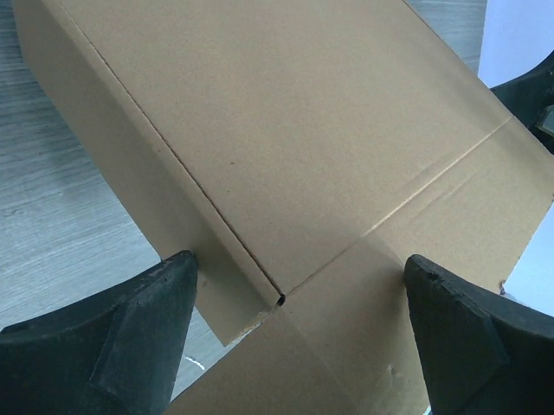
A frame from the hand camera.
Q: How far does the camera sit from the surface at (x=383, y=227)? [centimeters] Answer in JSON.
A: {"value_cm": 15.3}
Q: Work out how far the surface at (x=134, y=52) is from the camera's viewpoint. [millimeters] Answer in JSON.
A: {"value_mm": 149}
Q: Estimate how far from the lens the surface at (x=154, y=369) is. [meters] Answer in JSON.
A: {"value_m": 0.106}
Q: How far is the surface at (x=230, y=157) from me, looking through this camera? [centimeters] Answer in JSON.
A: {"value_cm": 14.1}
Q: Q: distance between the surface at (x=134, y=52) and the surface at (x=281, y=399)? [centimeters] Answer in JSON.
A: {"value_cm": 13.6}
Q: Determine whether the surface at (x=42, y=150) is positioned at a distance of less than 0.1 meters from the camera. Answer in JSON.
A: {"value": false}
